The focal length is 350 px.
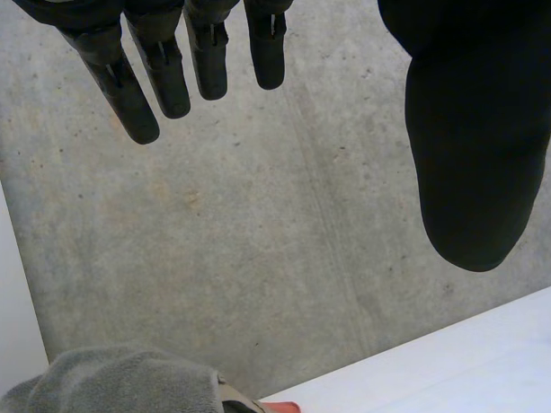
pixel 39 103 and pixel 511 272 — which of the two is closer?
pixel 39 103

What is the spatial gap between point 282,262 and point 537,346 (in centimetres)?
44.6

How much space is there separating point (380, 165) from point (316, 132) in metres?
0.154

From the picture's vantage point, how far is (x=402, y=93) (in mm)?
777

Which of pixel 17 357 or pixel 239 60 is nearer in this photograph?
pixel 17 357

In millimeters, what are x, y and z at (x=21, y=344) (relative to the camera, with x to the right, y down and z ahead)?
(-419, 228, 575)

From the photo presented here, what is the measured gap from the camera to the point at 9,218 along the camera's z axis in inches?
24.49

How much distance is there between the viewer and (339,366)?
700 mm

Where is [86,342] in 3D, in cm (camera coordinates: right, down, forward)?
(-34.4, 24.9, 63.7)

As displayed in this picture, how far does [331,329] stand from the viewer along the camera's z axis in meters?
0.705

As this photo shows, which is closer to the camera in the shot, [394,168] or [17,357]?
[17,357]

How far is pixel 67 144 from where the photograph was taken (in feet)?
2.173

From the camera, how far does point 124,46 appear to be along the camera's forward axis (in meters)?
0.691

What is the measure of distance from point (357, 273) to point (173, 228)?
1.246 feet

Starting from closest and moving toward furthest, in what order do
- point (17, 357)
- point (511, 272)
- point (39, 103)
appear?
point (17, 357) → point (39, 103) → point (511, 272)

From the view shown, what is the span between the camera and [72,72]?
2.212 feet

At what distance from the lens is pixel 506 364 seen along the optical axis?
1.744 feet

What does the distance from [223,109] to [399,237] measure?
0.452 meters

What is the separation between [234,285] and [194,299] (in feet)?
0.258

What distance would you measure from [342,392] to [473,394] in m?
0.207

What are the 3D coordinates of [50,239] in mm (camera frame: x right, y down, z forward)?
(-413, 61, 644)

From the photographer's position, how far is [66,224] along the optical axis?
65.0 centimetres

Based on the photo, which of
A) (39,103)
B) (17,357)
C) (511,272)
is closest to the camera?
(17,357)
